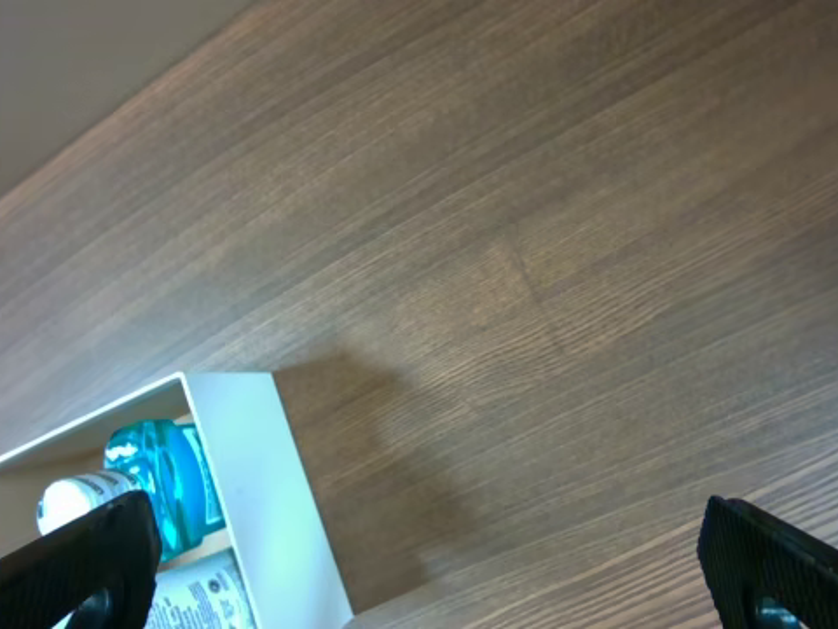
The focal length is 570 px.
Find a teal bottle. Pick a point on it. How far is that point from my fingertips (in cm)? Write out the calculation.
Where the fingertips would meet: at (442, 520), depth ≈ 9.5 cm
Teal bottle: at (152, 451), depth ≈ 30.3 cm
Ahead = object depth − fingertip depth = 30.3 − 9.5 = 20.8 cm
Right of the fingertips ≈ -15.6 cm
Down from the fingertips ≈ 4.0 cm
Total distance = √(ahead² + right² + down²) = √(20.8² + (-15.6)² + 4.0²) = 26.3 cm
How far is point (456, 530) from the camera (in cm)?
38.5
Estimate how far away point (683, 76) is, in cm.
38.3
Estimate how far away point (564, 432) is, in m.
0.375
